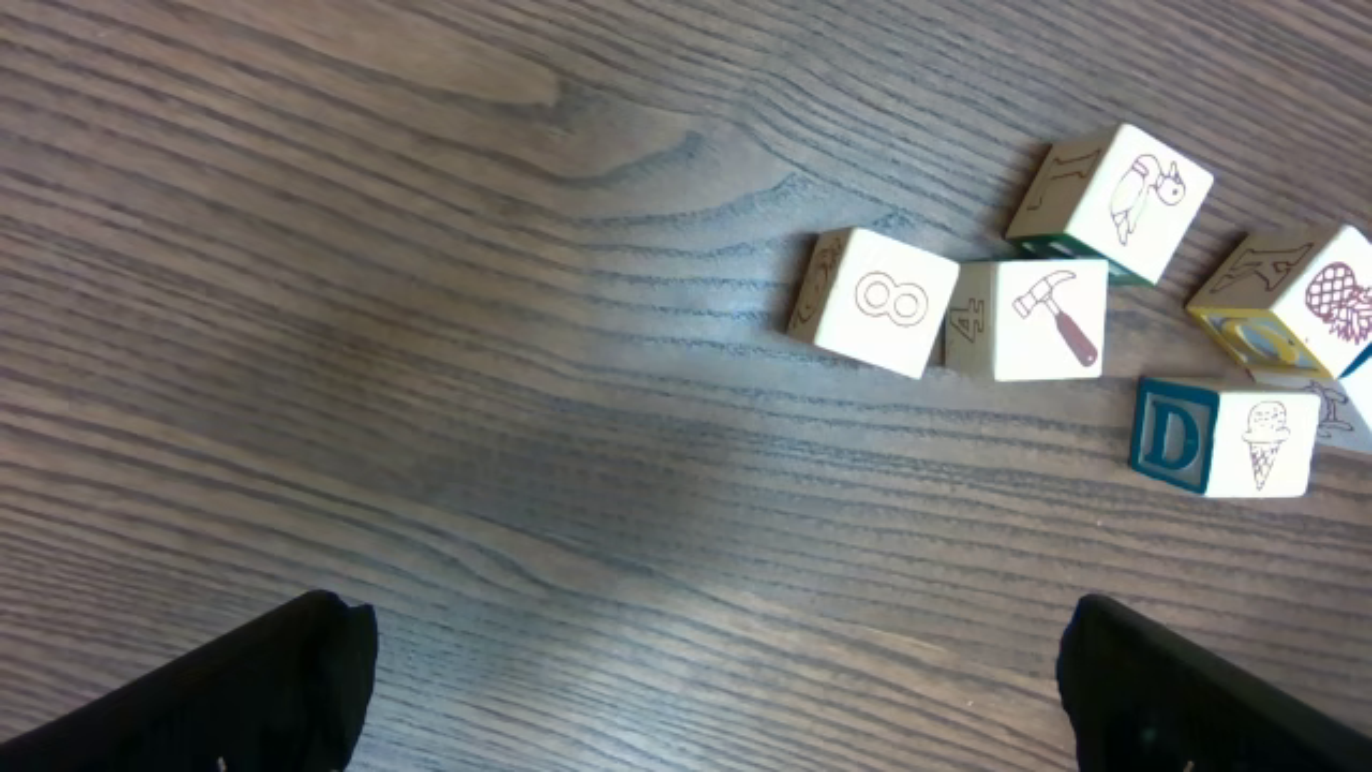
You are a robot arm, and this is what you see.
Prompt: Set the gripper width for the whitish football cube located at (880,281): how wide is it in centimetres? Round it. Tell me briefly.
Response: roughly 4 cm

Prompt: How far does the whitish football cube located at (880,281) lie from the point of view of this shot in centimetres? Round it. Tell me briefly.
Response: Estimated at 17 cm.

